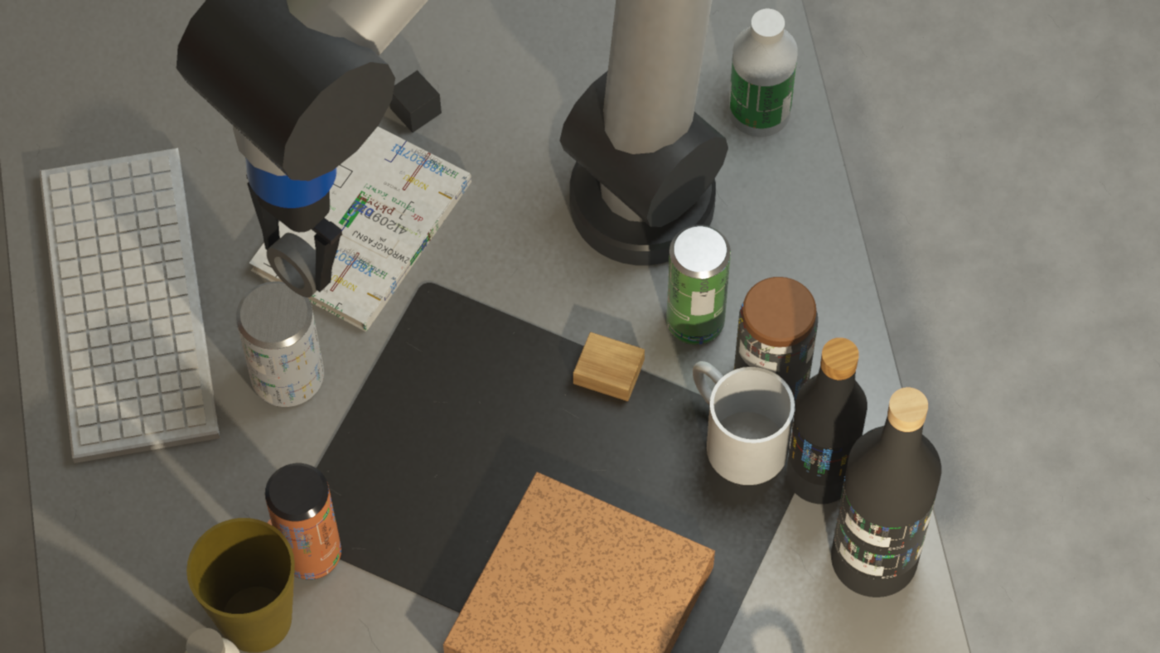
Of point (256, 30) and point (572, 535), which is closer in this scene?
point (256, 30)

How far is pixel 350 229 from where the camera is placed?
2.554 metres

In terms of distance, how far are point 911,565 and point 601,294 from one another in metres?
0.393

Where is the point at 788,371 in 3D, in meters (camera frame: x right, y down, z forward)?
(0.181, 0.039, 2.410)

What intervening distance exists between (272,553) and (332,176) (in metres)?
0.459

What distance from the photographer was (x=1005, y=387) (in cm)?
318.8

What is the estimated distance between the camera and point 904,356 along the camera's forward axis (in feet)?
10.523

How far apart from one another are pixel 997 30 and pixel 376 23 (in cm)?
167.2

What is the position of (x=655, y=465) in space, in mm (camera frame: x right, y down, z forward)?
(67, 123, 2456)

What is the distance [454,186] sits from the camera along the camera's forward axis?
257.4cm

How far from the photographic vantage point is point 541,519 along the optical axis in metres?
2.390

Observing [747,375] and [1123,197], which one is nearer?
[747,375]

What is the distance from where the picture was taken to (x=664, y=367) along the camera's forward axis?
8.212 ft

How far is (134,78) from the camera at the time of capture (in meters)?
2.650

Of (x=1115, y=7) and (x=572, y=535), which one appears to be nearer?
(x=572, y=535)

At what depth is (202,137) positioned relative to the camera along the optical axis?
103.09 inches

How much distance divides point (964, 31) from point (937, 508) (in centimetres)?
64.4
